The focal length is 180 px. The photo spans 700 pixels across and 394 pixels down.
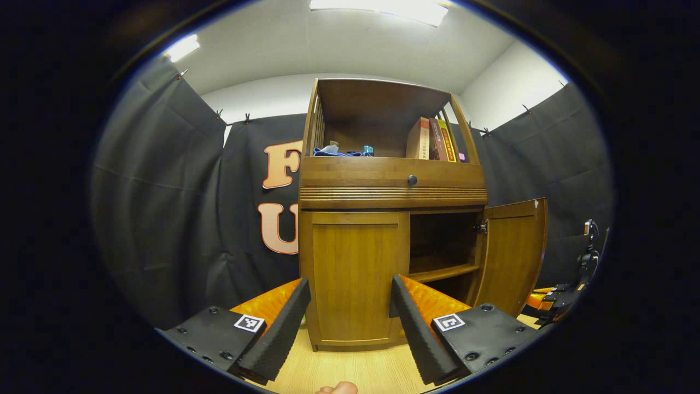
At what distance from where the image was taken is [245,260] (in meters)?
0.847

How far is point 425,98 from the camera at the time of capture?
2.051 feet

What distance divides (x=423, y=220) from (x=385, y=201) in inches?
16.15

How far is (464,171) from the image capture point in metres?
0.443

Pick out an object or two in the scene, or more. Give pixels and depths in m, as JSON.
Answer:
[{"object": "inner shelf", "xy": [440, 272], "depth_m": 0.454}, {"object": "shoe cabinet", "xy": [391, 192], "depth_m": 0.428}]

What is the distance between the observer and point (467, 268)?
16.47 inches

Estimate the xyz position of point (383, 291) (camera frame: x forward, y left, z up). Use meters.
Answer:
(0.393, -0.092, -0.272)

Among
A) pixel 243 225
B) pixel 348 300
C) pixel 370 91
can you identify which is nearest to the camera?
pixel 348 300

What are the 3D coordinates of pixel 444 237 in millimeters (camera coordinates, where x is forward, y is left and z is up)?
(660, -414, -185)

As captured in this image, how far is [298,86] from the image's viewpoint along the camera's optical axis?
5.276ft

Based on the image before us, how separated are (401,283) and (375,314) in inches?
14.89

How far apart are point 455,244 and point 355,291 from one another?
442 mm

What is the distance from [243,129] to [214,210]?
0.687 m

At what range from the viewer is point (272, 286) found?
34.53 inches

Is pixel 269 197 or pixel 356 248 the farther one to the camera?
pixel 269 197

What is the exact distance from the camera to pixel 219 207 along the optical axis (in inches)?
31.91

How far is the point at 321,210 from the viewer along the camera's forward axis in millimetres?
420
